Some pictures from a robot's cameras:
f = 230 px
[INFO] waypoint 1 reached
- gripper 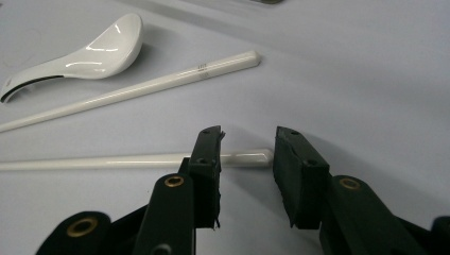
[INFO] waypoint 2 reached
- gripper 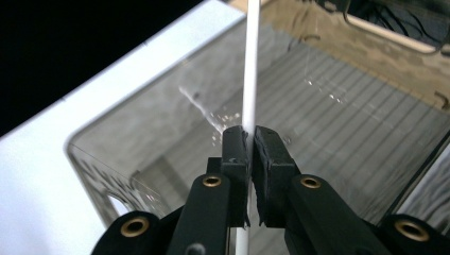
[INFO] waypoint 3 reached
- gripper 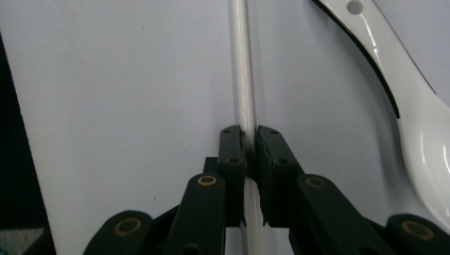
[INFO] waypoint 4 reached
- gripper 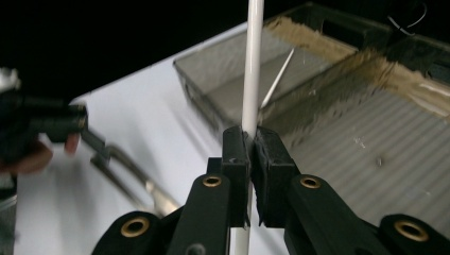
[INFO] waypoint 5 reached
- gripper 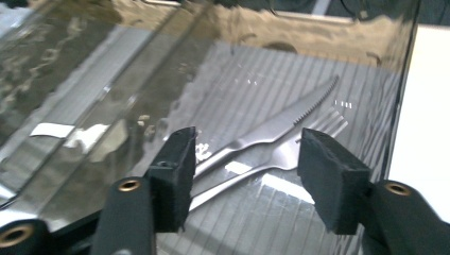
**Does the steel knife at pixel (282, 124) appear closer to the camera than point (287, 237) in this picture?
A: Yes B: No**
B

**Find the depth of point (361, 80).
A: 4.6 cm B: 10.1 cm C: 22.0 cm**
C

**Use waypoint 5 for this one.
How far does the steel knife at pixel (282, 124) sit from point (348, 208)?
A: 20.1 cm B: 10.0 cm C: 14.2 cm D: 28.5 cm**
C

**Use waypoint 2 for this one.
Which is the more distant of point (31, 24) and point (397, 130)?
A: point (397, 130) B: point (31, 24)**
B

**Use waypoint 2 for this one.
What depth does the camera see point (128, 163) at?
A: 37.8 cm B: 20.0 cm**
B

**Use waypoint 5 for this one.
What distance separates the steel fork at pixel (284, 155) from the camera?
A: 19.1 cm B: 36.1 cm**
A

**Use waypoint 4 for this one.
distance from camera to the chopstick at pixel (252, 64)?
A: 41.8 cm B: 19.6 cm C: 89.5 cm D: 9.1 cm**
D

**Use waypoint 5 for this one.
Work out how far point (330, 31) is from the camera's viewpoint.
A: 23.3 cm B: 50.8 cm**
A

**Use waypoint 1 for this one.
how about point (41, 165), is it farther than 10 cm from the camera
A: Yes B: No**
A

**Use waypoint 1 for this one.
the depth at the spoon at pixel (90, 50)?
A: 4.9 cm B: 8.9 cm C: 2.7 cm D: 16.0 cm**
D

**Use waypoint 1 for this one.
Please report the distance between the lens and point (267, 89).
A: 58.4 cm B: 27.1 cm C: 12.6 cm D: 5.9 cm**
C

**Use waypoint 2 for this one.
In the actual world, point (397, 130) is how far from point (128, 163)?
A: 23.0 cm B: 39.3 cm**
A

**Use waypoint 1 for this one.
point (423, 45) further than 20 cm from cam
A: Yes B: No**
B

